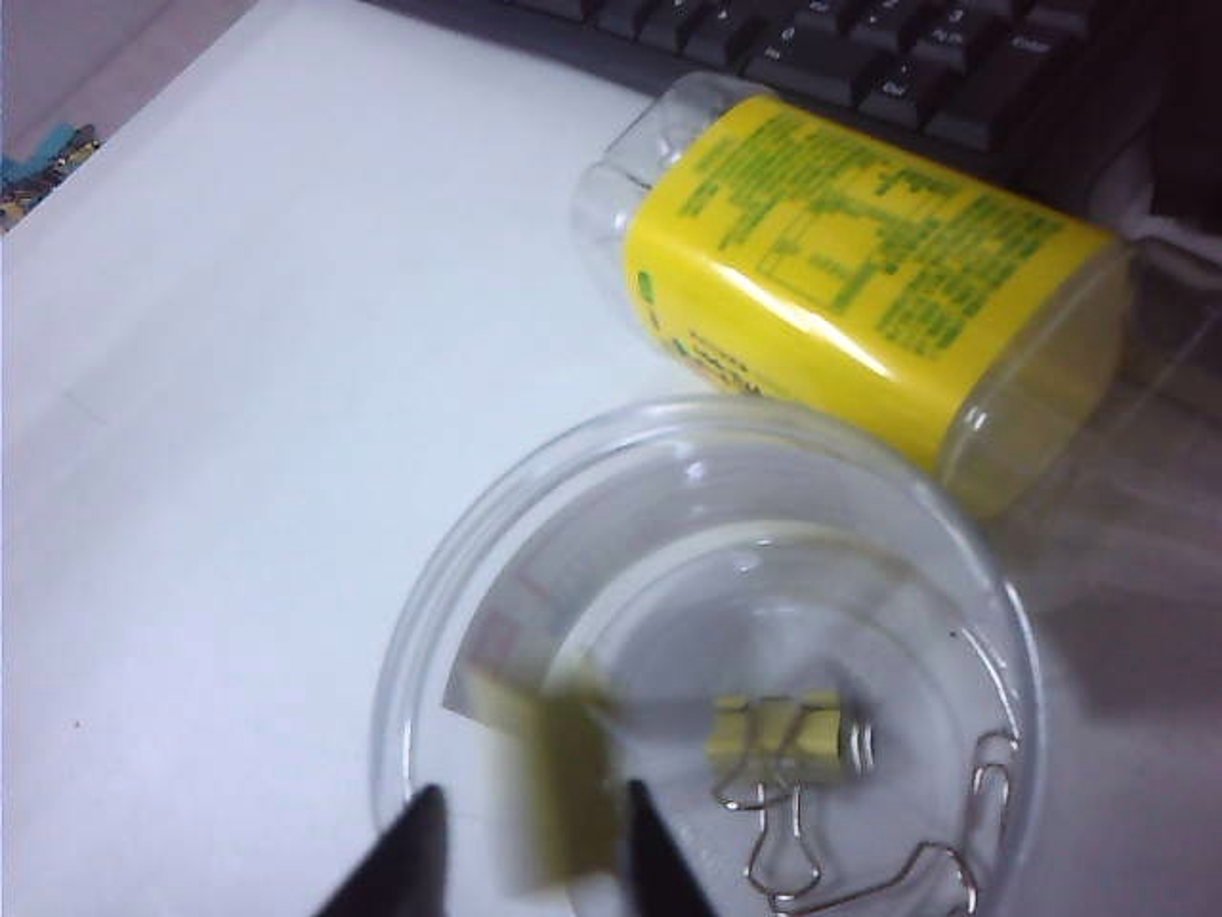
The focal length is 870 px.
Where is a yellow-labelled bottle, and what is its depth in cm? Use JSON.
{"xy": [825, 268], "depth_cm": 16.1}
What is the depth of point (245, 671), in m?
0.239
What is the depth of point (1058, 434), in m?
0.143
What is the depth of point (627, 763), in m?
0.187
